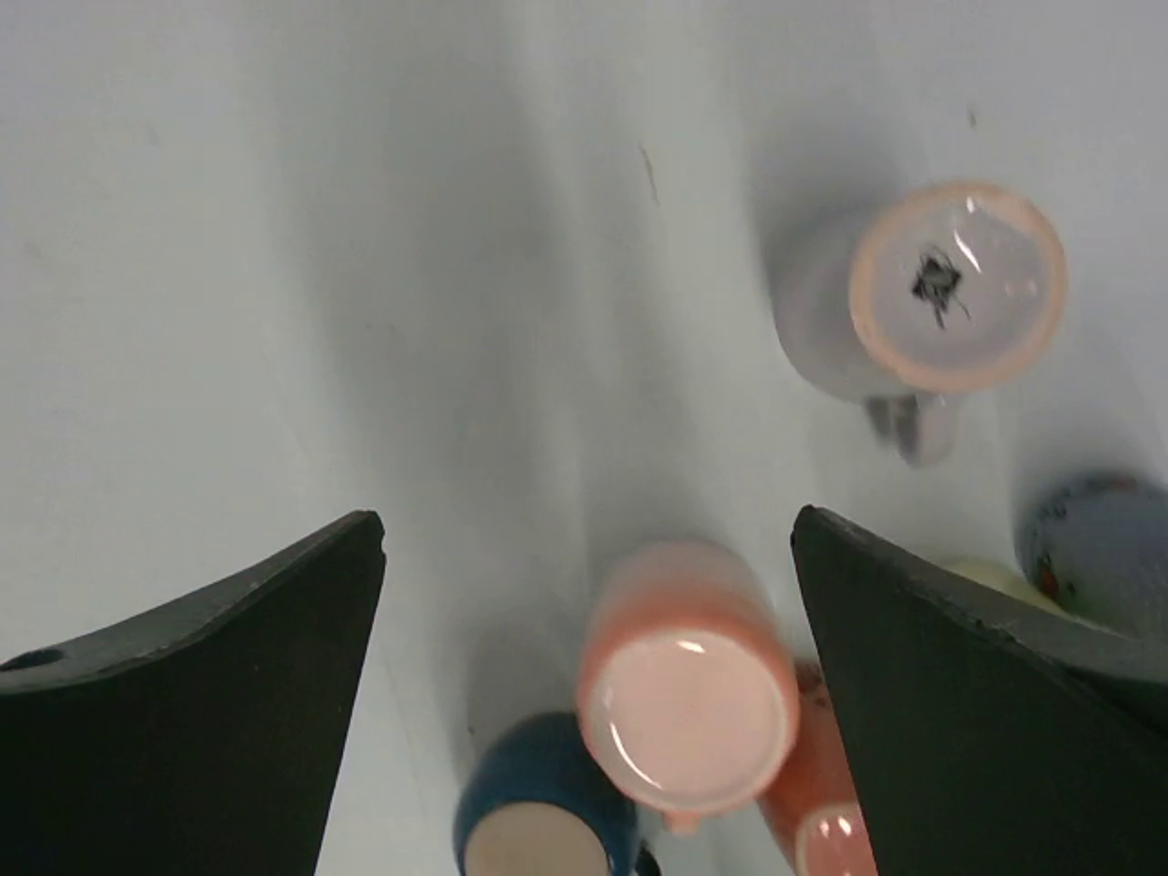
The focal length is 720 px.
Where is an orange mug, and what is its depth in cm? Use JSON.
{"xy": [687, 692], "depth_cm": 25.3}
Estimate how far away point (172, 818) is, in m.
0.076
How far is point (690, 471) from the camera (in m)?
0.332
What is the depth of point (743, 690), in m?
0.251
